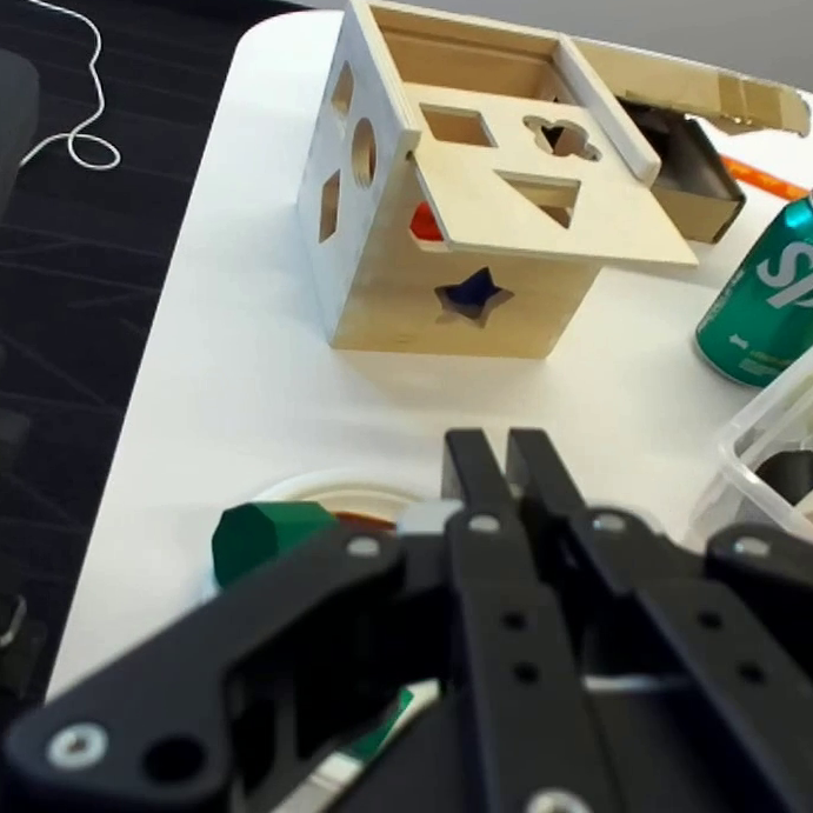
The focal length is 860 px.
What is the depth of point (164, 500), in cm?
39.8
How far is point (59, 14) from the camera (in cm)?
238.6
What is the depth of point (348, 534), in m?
0.121
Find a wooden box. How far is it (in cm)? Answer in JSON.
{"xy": [474, 126], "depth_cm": 45.8}
